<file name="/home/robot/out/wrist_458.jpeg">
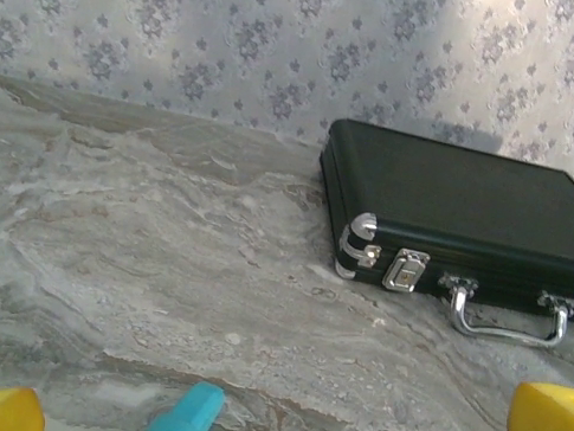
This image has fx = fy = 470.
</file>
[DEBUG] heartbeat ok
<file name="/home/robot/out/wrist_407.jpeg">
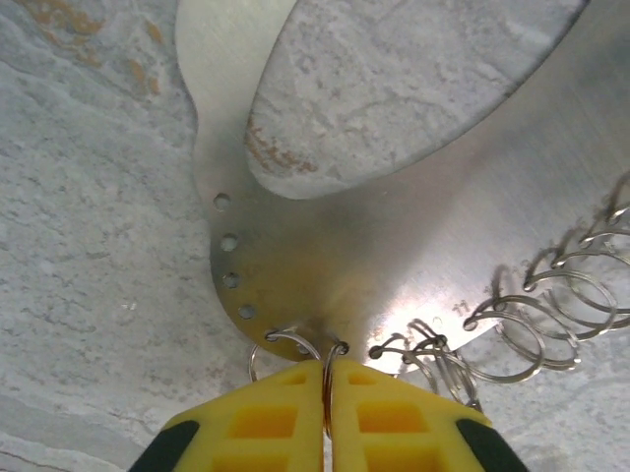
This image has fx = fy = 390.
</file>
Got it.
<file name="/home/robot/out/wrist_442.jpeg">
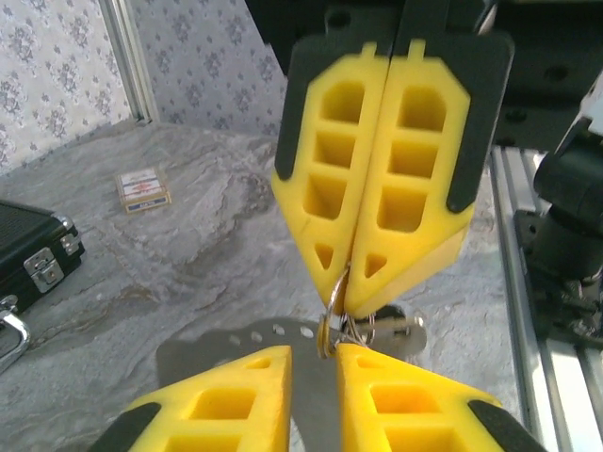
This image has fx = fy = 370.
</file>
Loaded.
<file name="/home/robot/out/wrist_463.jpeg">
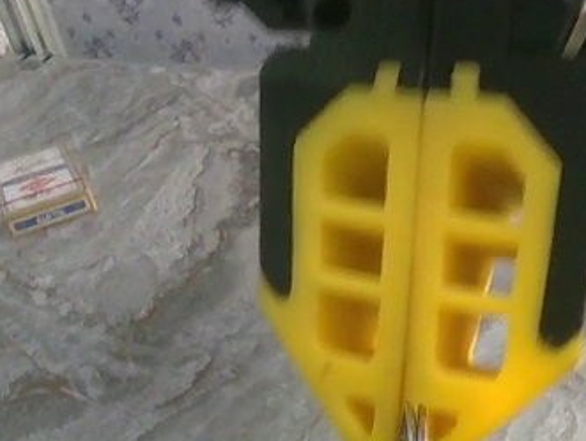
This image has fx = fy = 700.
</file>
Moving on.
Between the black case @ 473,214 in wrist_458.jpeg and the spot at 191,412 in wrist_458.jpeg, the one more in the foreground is the spot at 191,412 in wrist_458.jpeg.
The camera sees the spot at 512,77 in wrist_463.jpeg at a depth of 8.8 cm.
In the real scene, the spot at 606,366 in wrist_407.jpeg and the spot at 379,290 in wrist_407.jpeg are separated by 8.0 cm, point to point.
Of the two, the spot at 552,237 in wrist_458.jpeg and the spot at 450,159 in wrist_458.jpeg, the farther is the spot at 450,159 in wrist_458.jpeg.
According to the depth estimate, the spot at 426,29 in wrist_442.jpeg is 8.4 cm from the camera.
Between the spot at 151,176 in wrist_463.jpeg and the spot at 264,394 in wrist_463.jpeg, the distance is 24.6 cm.
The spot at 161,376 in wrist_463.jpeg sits 38.4 cm from the camera.
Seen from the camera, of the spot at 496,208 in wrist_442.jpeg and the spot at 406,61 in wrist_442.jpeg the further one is the spot at 496,208 in wrist_442.jpeg.
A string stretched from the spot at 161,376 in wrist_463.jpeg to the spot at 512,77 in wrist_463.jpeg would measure 32.7 cm.
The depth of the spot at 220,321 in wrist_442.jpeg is 34.2 cm.
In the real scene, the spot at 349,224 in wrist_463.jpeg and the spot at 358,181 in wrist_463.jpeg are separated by 0.8 cm, point to point.
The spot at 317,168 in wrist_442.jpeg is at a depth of 9.3 cm.
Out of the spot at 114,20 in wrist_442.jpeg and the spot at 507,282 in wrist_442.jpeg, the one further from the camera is the spot at 114,20 in wrist_442.jpeg.
